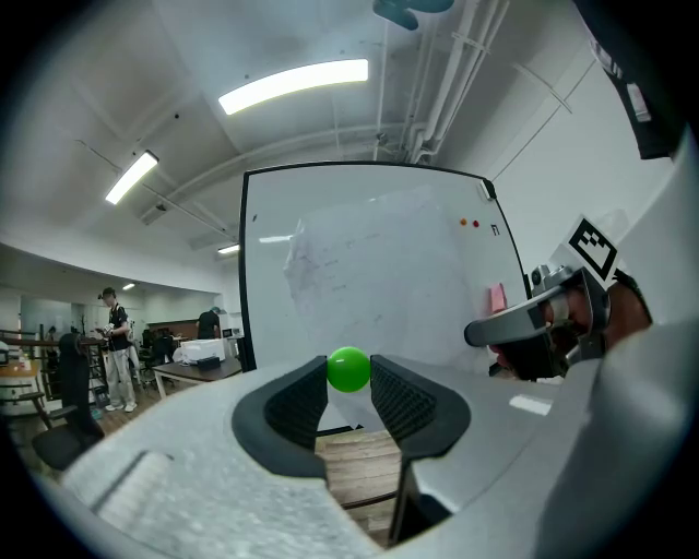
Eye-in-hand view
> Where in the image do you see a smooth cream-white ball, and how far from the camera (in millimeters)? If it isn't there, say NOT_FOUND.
NOT_FOUND
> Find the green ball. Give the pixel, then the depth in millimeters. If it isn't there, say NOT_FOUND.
(x=350, y=367), 108 millimeters
